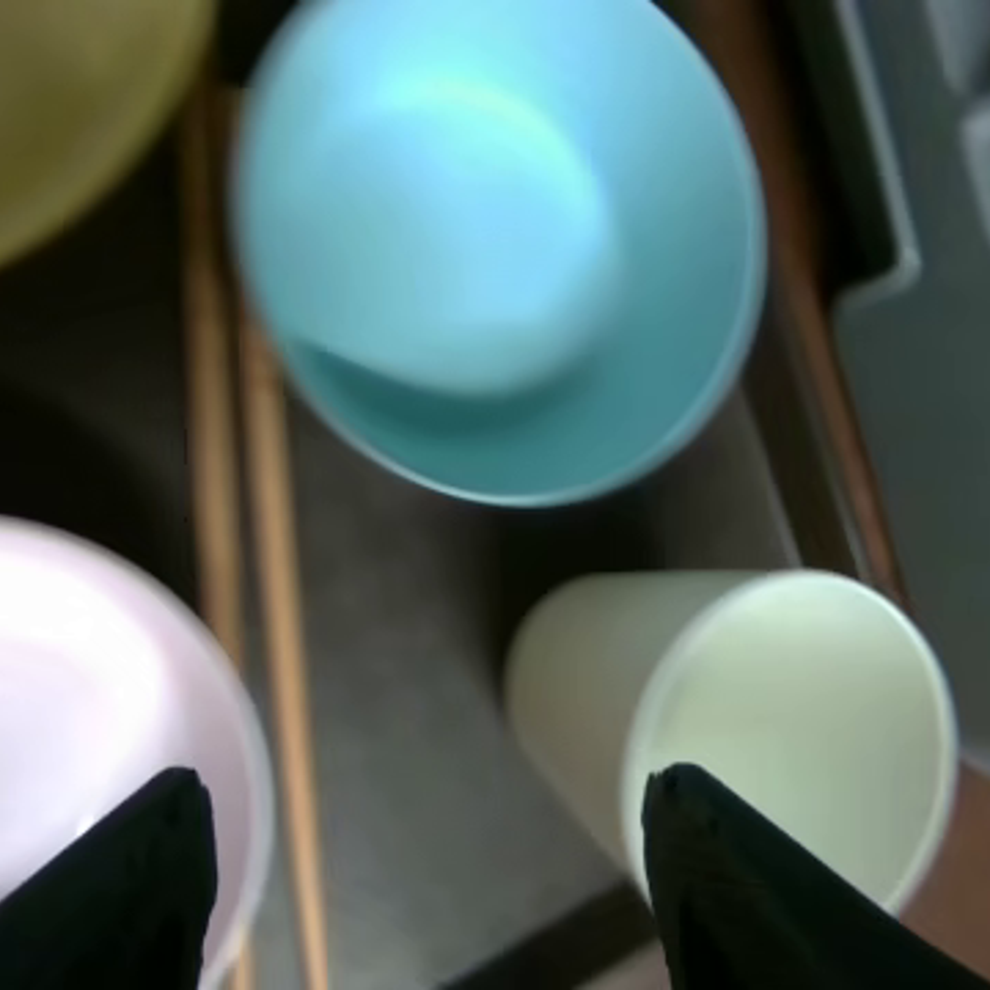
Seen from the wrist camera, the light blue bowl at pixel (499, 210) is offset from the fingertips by 2 cm right.
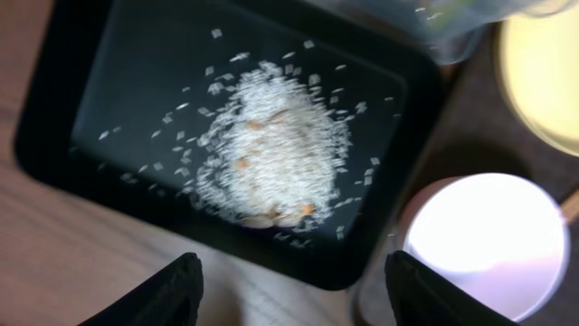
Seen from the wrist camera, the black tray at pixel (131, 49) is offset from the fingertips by 13 cm left.
